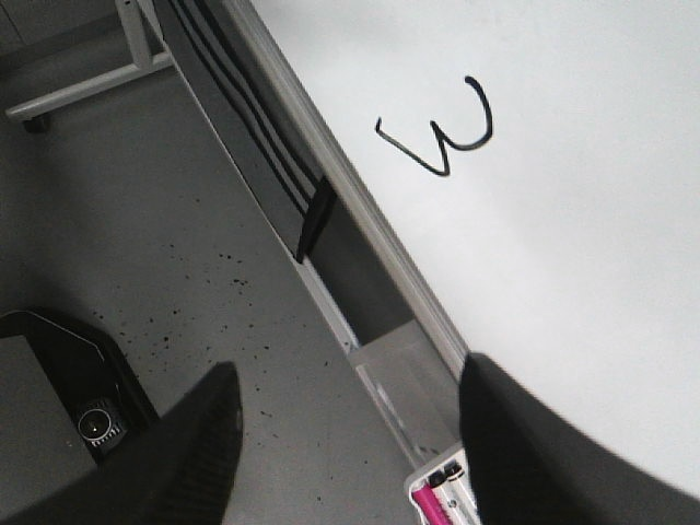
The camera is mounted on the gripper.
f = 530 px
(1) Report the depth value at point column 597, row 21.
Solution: 9.3 in
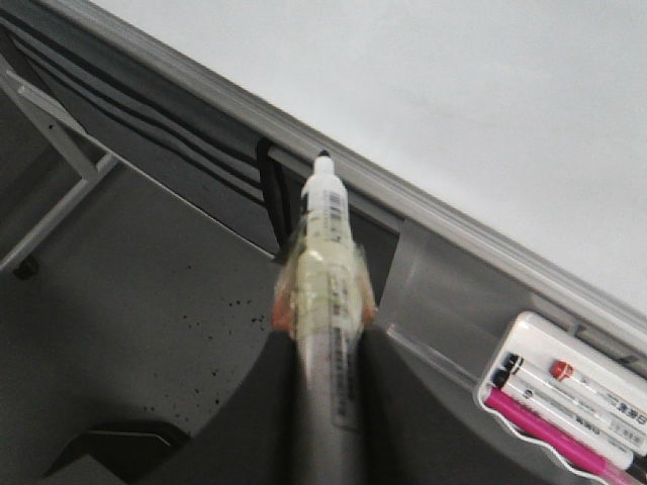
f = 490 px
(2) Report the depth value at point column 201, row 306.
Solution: 44.3 in
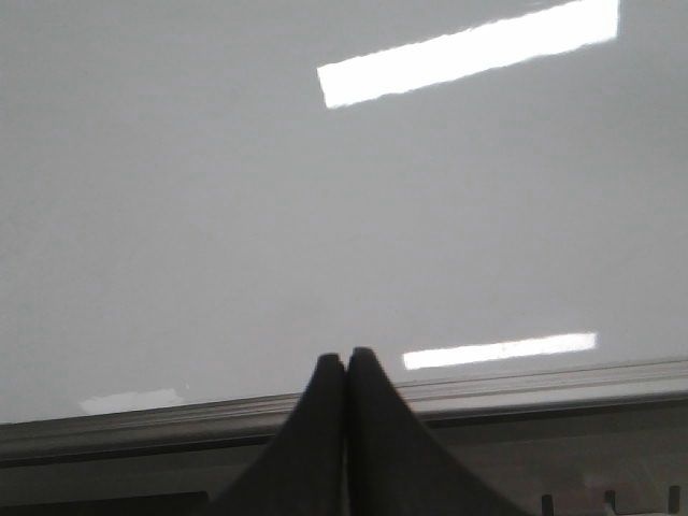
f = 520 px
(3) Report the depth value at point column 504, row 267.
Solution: 11.9 in
